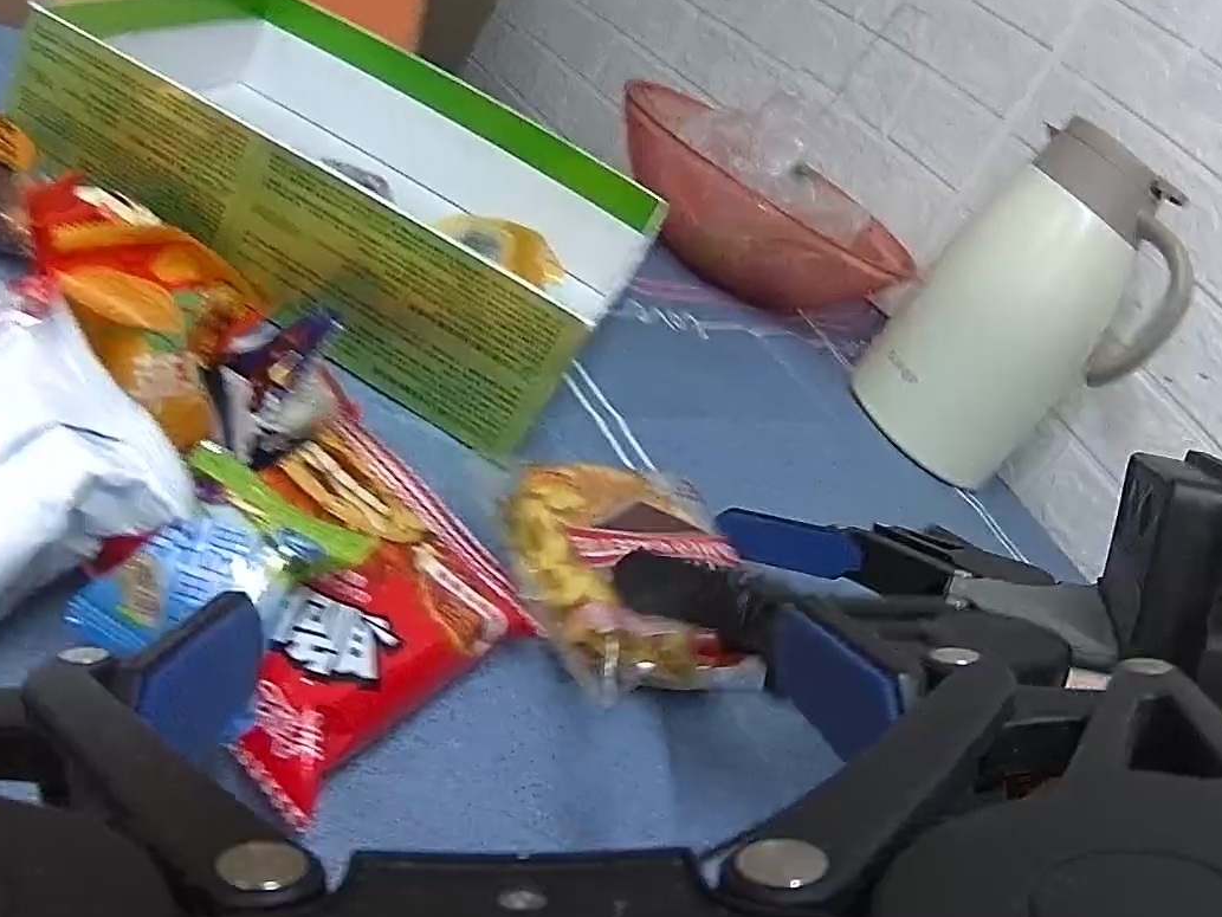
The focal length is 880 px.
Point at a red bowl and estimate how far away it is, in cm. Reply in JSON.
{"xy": [734, 237], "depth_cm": 55.0}
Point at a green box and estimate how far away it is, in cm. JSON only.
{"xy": [477, 349], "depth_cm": 30.5}
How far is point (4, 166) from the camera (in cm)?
25.5
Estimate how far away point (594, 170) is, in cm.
46.9
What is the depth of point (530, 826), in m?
0.201
